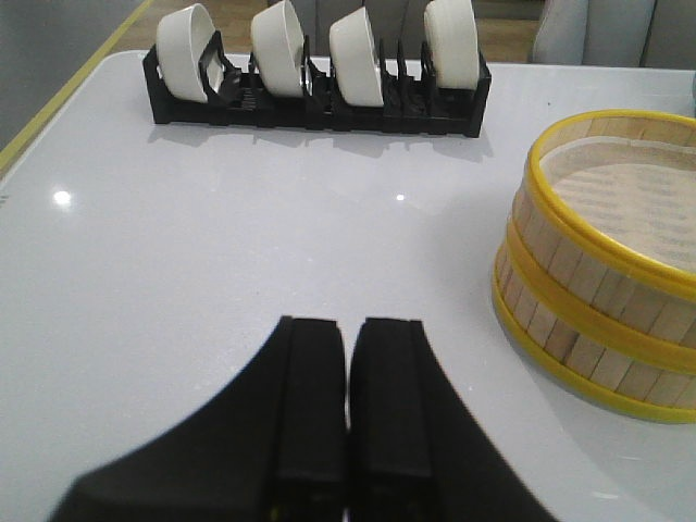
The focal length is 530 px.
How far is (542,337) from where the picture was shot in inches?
15.62

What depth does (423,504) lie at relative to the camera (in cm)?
7.3

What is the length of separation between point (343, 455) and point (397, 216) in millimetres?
473

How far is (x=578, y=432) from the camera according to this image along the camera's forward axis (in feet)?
1.211

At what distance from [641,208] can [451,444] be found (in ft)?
1.106

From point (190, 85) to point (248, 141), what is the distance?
9.2 cm

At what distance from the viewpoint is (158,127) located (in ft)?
2.140

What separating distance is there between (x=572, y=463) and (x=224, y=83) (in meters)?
0.578

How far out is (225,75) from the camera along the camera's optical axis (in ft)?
2.331

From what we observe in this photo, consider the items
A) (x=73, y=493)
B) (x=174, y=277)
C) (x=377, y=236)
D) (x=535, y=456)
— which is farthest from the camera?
(x=377, y=236)

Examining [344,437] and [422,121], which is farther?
[422,121]

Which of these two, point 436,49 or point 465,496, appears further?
point 436,49

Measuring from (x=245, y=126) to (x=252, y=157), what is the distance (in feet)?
0.230

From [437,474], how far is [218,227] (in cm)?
46.6

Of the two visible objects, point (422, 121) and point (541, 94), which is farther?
point (541, 94)

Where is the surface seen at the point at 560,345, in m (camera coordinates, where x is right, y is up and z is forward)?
(0.152, -0.078, 0.384)

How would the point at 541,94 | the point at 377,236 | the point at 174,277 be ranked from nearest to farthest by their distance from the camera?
the point at 174,277
the point at 377,236
the point at 541,94

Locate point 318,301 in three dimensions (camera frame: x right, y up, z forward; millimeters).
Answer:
(-26, -55, 450)

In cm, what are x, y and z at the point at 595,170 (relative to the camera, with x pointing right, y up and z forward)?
(17.9, 4.8, 39.0)

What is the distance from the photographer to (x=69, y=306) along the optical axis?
43.2 cm

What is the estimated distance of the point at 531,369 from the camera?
0.407 m

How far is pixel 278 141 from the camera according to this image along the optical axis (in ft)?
2.105

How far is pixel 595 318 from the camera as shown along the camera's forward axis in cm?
35.1
